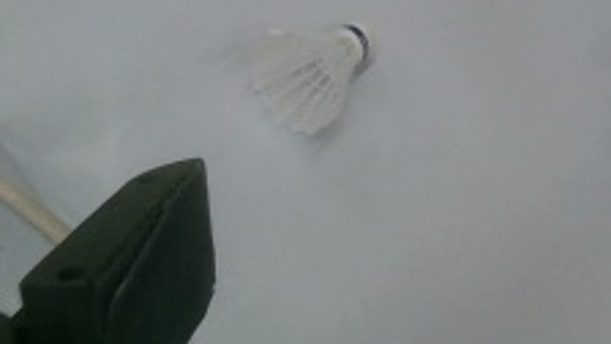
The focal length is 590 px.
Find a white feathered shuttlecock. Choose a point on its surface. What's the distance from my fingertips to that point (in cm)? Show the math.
Where the fingertips would meet: pixel (422, 194), depth ≈ 11.4 cm
White feathered shuttlecock: pixel (309, 64), depth ≈ 37.8 cm
Forward = object depth - fingertip depth = 37.8 - 11.4 = 26.4 cm
Right of the fingertips ≈ -4.9 cm
Down from the fingertips ≈ -6.6 cm
Distance = √(forward² + right² + down²) = √(26.4² + (-4.9)² + (-6.6)²) = 27.7 cm
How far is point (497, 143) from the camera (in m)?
0.393
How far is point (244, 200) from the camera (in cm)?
33.3
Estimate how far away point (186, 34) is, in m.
0.364
